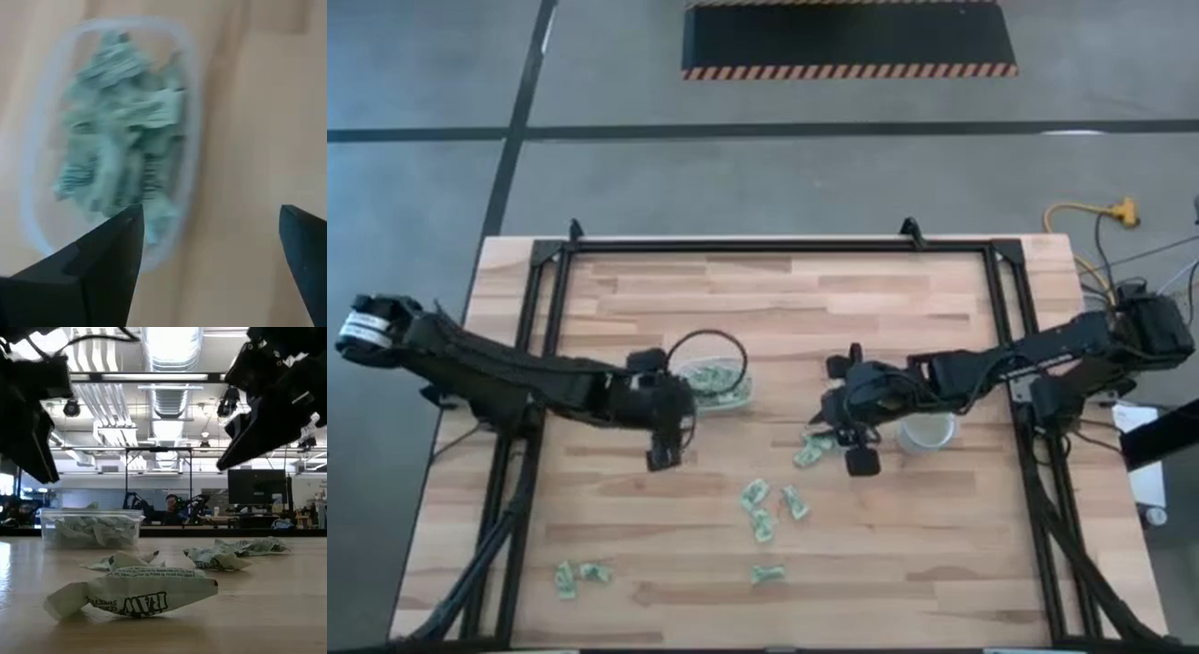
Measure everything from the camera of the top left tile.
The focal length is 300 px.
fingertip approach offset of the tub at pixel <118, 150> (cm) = 5.6
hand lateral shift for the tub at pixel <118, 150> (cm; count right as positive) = -4.7
